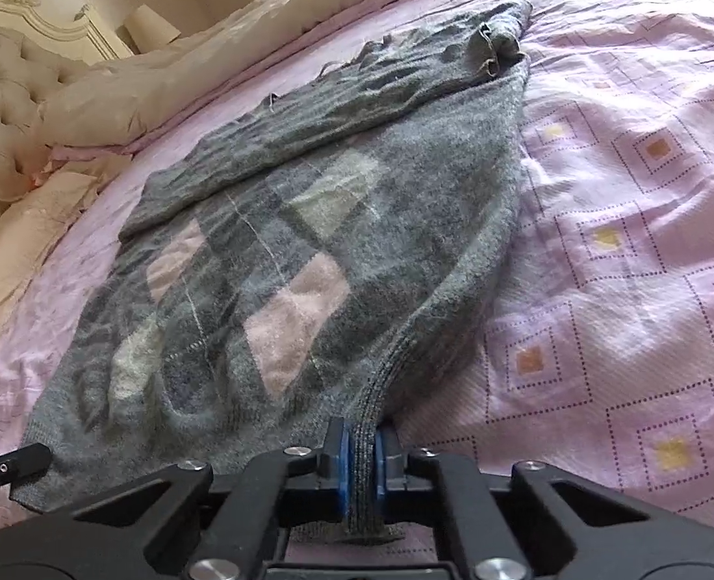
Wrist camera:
Operator: Can you see whether pixel (698, 197) or pixel (12, 356) is farther from the camera?
Robot: Pixel (12, 356).
Operator: Report the depth value at pixel (364, 123). A rough figure will do.
Robot: 33 centimeters.
Operator: In this photo, does pixel (407, 232) lie less than 33 centimeters from the point the shot was taken from?
Robot: Yes.
Operator: So which is further, pixel (117, 62) or pixel (310, 77)?
Robot: Pixel (117, 62).
Operator: How far is pixel (149, 371) from me, looking through this camera? A rough figure will do.
Robot: 27 centimeters.
Operator: Give the 3D distance separating pixel (407, 232) and pixel (364, 123). A rough figure will do.
Robot: 13 centimeters.
